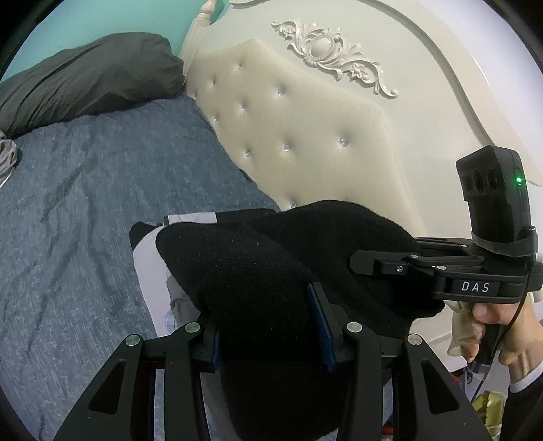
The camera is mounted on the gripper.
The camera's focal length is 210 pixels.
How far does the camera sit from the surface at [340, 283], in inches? about 5.6in
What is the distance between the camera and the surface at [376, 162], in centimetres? about 33.2cm
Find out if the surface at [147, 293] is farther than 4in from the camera yep
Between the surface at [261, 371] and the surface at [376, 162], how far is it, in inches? about 14.5in
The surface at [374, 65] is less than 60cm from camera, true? yep
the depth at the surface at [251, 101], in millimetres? about 469mm
